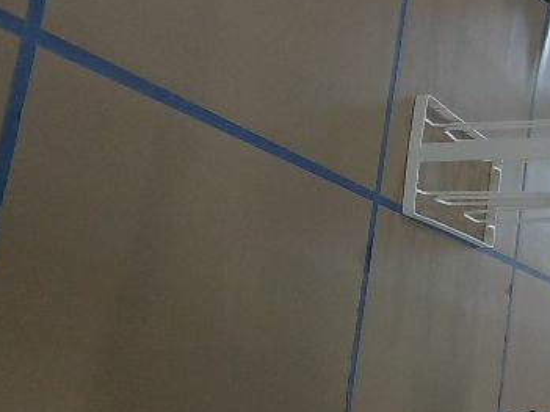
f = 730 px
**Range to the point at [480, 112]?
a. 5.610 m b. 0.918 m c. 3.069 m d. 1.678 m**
b. 0.918 m

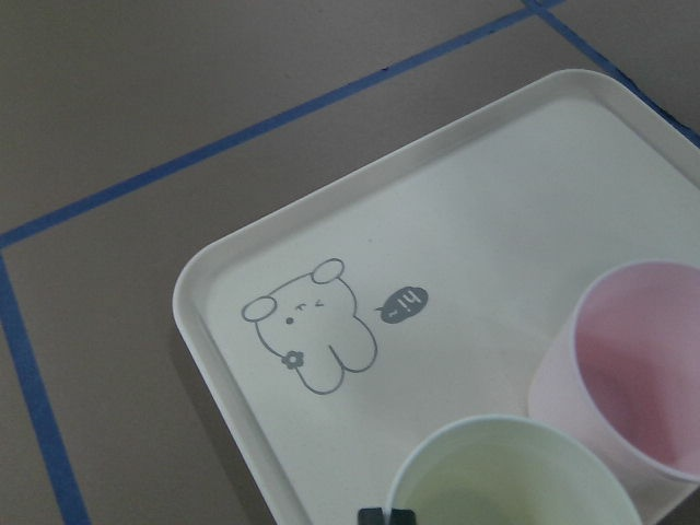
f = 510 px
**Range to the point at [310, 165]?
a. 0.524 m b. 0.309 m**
b. 0.309 m

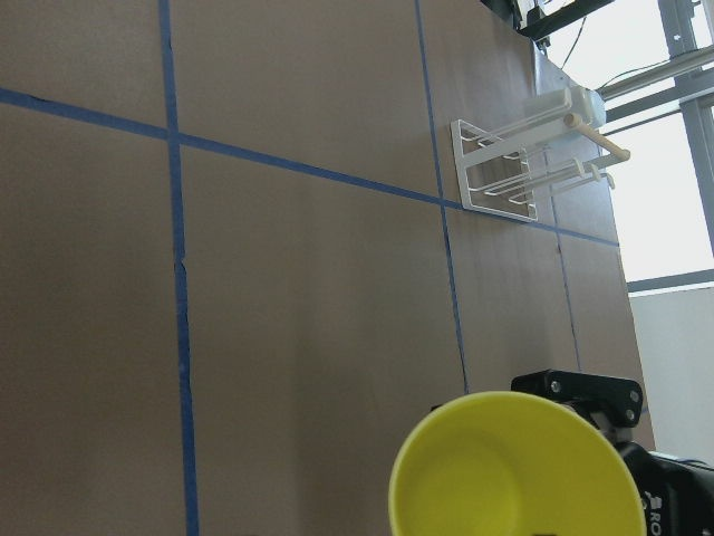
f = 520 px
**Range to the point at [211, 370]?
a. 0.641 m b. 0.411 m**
b. 0.411 m

